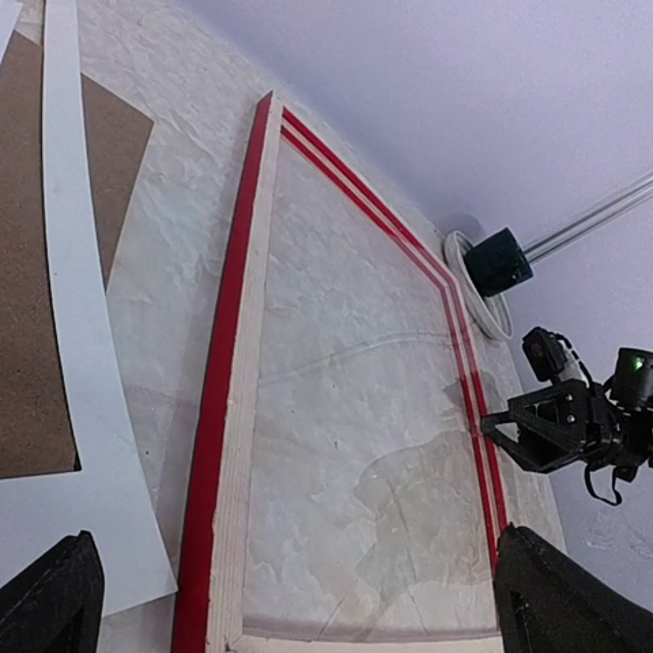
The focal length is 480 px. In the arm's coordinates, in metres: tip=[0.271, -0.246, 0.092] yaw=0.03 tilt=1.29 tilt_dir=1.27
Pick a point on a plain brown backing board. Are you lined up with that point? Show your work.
Plain brown backing board: at (8, 422)
Spot straight below the gripper: (115, 588)
Offset right in the picture ≈ -0.049 m
Offset up in the picture ≈ 0.043 m
Picture right, in the arm's axes = (cos(yaw), sin(yaw)) = (cos(0.03), sin(0.03)) = (1.000, 0.030)
Picture up, in the arm's axes = (-sin(yaw), cos(yaw)) = (-0.030, 1.000)
Move = offset right × picture right + offset up × picture up = -0.049 × (1.000, 0.030) + 0.043 × (-0.030, 1.000) = (-0.050, 0.042) m
New position = tip + move = (0.271, -0.246) + (-0.050, 0.042) = (0.221, -0.204) m
Length of the move = √((-0.050)² + 0.042²) = 0.065 m
Lined up (within 0.02 m)? 0.065 ≥ 0.02, so no
